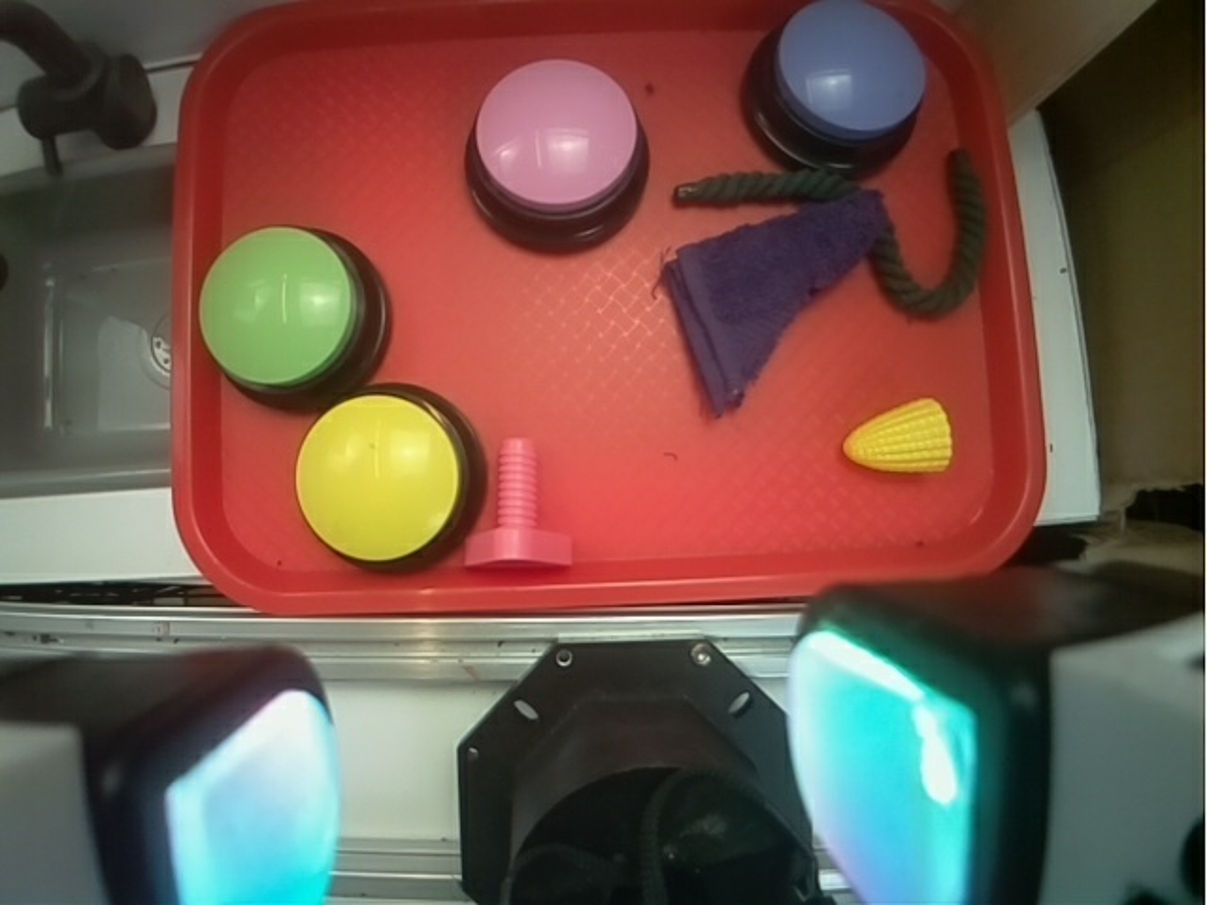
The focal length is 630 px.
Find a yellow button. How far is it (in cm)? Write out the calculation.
Pixel: (380, 466)
Edge pixels: (379, 394), (379, 562)
Apparent size = 562 − 394 = 168 px
True size ≈ 7.1 cm
Distance = focal length × true size / apparent size = 630 × 7.1 / 168 = 26.6 cm
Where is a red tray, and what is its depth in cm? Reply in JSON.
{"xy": [329, 112], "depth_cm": 29.8}
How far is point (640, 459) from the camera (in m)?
0.290
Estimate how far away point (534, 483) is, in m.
0.278
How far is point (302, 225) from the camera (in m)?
0.294
